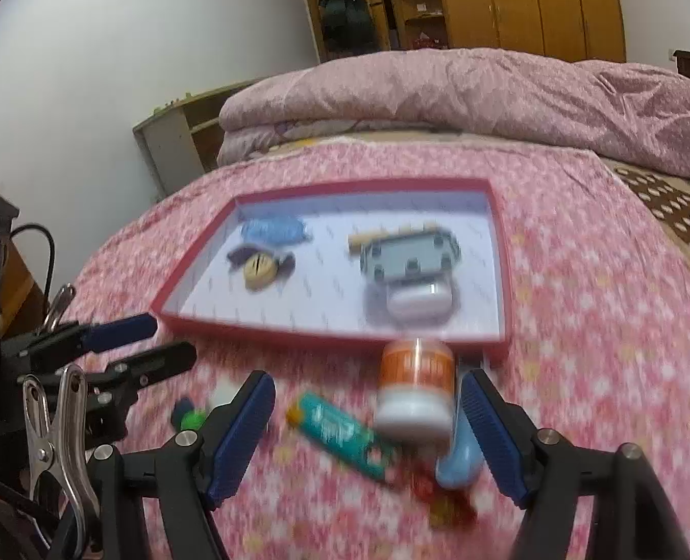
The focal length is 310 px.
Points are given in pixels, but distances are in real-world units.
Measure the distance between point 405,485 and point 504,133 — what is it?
0.65 metres

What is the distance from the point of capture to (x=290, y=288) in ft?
0.84

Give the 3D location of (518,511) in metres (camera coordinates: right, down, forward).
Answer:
(0.084, 0.116, 0.107)

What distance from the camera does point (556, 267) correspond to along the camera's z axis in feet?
0.64

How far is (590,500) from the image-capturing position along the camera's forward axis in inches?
3.64

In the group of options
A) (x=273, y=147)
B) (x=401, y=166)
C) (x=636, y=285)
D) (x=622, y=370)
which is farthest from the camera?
(x=273, y=147)

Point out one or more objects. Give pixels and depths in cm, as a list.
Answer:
- orange-and-white jar (415,388): 13.8 cm
- red-rimmed tray (328,339): 18.3 cm
- white case (410,258): 21.1 cm
- teal tube (344,434): 15.6 cm

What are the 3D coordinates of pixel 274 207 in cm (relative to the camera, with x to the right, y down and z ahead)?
(-8.0, -8.2, 34.1)

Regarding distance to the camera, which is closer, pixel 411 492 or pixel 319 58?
pixel 411 492

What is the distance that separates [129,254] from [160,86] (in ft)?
5.35

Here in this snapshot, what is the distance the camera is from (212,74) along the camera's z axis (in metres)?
1.65

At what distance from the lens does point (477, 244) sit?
9.54 inches

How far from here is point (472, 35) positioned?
6.119 feet

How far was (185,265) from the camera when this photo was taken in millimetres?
283

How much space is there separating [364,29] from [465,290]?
3.23 meters

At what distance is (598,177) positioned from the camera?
0.31 meters

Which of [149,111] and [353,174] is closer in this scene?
[353,174]

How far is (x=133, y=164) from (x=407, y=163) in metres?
1.56
